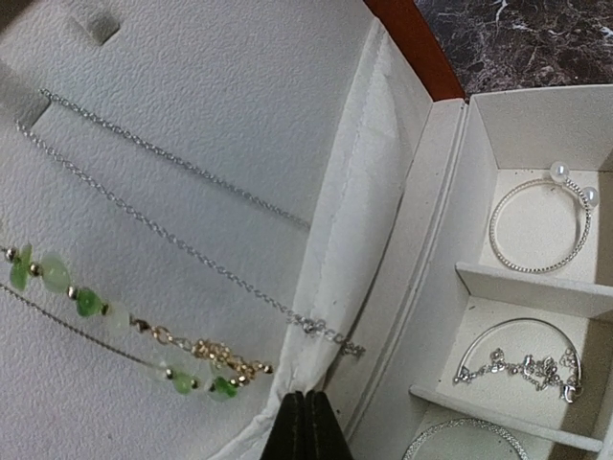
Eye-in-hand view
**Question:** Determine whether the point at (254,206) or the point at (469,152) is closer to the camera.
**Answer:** the point at (254,206)

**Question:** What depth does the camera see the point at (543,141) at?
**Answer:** 13.6 centimeters

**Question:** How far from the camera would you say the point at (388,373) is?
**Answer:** 10.6 centimeters

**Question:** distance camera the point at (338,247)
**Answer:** 12.1 centimeters

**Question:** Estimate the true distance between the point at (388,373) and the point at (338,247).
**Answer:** 5.0 centimeters

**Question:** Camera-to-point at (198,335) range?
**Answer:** 9.5 centimeters

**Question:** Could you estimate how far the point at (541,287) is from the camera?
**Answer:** 10.4 centimeters

